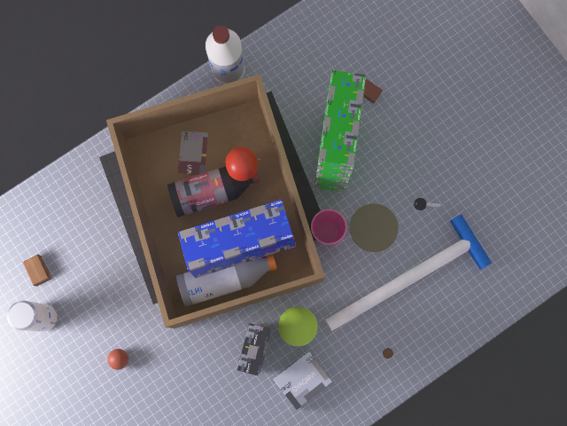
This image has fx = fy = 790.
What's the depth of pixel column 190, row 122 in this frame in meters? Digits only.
1.60
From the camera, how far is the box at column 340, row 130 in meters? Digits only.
1.36
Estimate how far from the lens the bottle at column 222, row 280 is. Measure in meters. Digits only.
1.49
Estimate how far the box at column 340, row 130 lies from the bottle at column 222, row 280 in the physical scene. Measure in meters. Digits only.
0.36
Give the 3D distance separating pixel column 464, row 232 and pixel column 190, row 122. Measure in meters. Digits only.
0.58
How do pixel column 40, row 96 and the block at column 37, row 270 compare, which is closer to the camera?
block at column 37, row 270
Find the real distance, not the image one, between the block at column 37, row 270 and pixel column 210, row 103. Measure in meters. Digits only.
0.46
